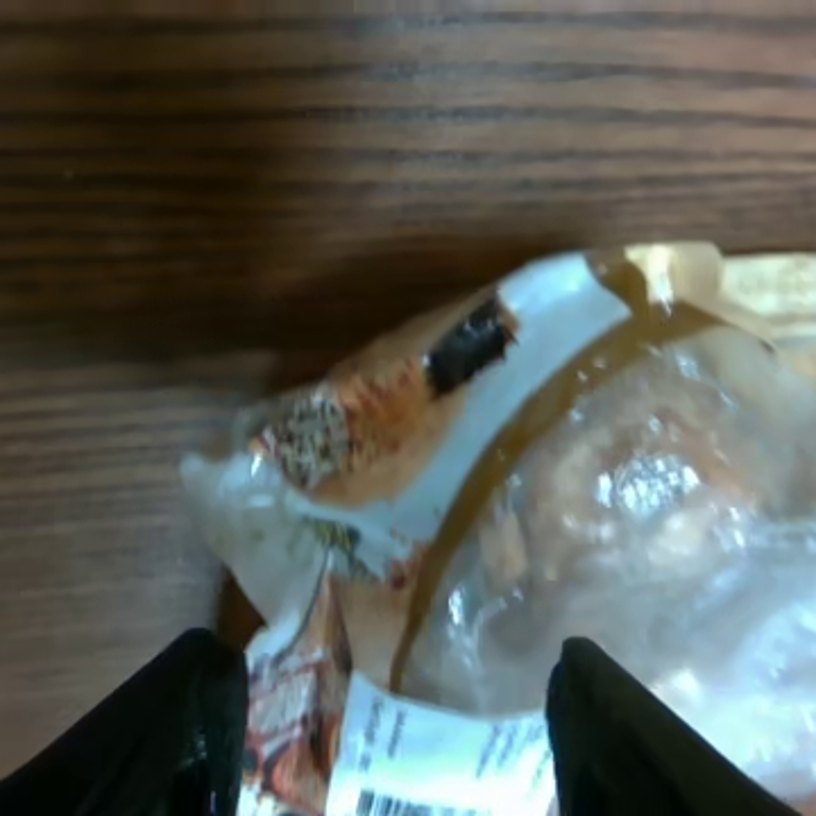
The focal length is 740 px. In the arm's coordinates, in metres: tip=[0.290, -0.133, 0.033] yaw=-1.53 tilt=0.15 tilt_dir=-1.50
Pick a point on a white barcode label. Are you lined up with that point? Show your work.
White barcode label: at (429, 760)
Where the gripper would land: (370, 598)
Gap right in the picture ≈ 0.009 m
Gap up in the picture ≈ -0.031 m
Picture right, in the arm's axes = (cos(yaw), sin(yaw)) = (cos(-1.53), sin(-1.53)) = (0.041, -0.999)
Picture up, in the arm's axes = (-sin(yaw), cos(yaw)) = (0.999, 0.041)
Move = gap right × picture right + gap up × picture up = 0.009 × (0.041, -0.999) + (-0.031) × (0.999, 0.041) = (-0.031, -0.010) m
Target = tip + move = (0.290, -0.133) + (-0.031, -0.010) = (0.259, -0.143) m
Length of the move = √((-0.031)² + (-0.010)²) = 0.033 m
Lined up (within 0.02 m)? 0.033 ≥ 0.02, so no
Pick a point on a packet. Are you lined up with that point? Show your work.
Packet: at (742, 465)
Where the gripper would land: (370, 598)
Gap right in the picture ≈ 0.059 m
Gap up in the picture ≈ 0.015 m
Picture right, in the arm's axes = (cos(yaw), sin(yaw)) = (cos(-1.53), sin(-1.53)) = (0.041, -0.999)
Picture up, in the arm's axes = (-sin(yaw), cos(yaw)) = (0.999, 0.041)
Move = gap right × picture right + gap up × picture up = 0.059 × (0.041, -0.999) + 0.015 × (0.999, 0.041) = (0.017, -0.058) m
Target = tip + move = (0.290, -0.133) + (0.017, -0.058) = (0.307, -0.191) m
Length of the move = √(0.017² + (-0.058)²) = 0.060 m
Lined up (within 0.02 m)? 0.060 ≥ 0.02, so no
